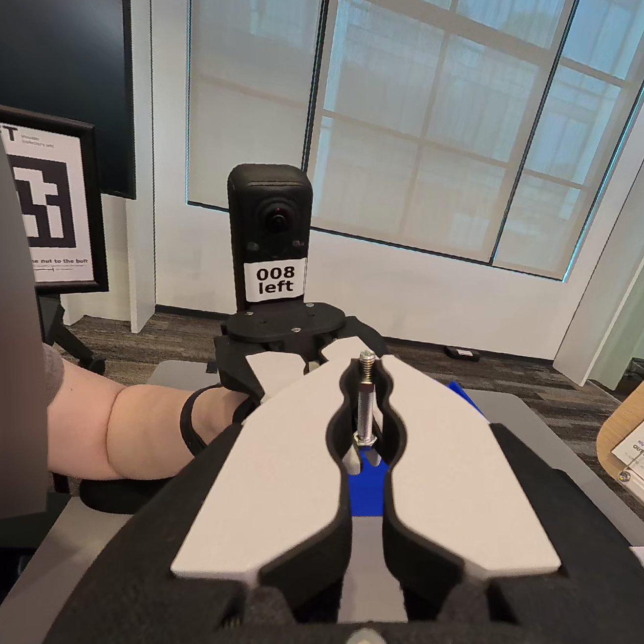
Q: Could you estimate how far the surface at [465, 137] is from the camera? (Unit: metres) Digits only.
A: 2.855
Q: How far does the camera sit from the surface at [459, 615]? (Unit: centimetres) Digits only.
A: 4.9
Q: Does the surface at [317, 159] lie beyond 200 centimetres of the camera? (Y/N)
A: Y.
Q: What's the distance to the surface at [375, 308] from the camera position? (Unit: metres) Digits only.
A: 3.116
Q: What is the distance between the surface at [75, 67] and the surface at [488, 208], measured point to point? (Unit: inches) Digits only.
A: 102.8
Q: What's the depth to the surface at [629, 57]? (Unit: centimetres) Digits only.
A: 276.9
